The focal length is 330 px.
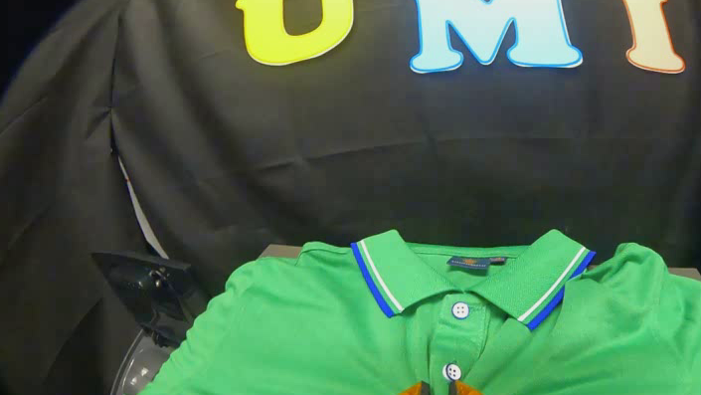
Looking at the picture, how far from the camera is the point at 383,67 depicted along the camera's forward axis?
67.1 centimetres

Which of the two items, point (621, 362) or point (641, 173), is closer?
point (621, 362)

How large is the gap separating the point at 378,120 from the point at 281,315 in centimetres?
59.9

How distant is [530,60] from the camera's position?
541 millimetres

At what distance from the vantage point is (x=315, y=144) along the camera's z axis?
776mm

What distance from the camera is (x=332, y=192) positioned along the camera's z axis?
814 millimetres

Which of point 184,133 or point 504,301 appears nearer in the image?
point 504,301

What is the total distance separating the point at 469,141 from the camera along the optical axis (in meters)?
0.665

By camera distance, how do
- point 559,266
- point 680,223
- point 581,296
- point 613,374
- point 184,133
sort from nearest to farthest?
point 613,374, point 581,296, point 559,266, point 680,223, point 184,133

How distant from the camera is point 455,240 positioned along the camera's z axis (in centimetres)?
77.0

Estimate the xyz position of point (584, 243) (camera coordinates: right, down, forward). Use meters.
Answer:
(0.564, 0.111, 0.639)

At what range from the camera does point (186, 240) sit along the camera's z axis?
93.2 cm

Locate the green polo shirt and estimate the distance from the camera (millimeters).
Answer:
(298,362), 162 millimeters

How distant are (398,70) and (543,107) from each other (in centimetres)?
32.0

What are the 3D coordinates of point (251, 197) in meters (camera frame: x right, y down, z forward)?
(-0.273, -0.009, 0.865)

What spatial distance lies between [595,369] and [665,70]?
746 mm

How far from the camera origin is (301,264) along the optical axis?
10.16 inches
